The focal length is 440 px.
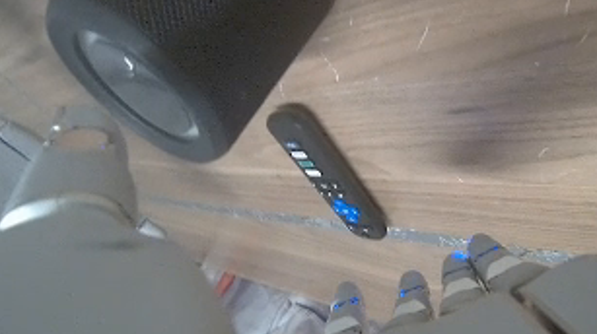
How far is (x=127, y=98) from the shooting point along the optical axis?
7.97 inches

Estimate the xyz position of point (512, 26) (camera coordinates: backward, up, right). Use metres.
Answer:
(-0.184, 0.057, 0.094)

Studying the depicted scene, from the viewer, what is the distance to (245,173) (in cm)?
47.6

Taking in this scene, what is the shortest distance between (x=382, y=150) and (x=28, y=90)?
1.818ft

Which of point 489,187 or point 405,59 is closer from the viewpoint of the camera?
point 405,59

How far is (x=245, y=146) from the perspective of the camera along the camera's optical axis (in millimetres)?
425

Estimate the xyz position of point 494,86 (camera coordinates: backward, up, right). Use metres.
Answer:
(-0.211, 0.038, 0.100)

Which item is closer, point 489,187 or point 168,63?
point 168,63

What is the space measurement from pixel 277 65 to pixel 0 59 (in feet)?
1.804

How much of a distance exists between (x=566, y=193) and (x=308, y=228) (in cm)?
30.9

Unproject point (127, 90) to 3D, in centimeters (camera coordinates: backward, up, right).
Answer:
(-19.6, 2.7, -6.7)

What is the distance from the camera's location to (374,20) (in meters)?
0.227

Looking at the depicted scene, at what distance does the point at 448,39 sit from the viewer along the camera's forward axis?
20.9cm

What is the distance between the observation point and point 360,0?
0.224 metres

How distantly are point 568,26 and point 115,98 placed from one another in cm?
19.2

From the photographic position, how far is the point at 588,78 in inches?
7.01

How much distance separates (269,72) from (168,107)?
4.3 centimetres

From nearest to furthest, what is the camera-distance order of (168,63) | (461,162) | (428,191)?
1. (168,63)
2. (461,162)
3. (428,191)

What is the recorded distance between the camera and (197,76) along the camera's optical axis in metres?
0.174

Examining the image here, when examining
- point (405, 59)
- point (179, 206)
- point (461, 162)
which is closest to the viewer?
point (405, 59)

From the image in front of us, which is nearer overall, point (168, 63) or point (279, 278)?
point (168, 63)

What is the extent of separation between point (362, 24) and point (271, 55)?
0.063 meters

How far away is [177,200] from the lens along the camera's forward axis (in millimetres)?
708
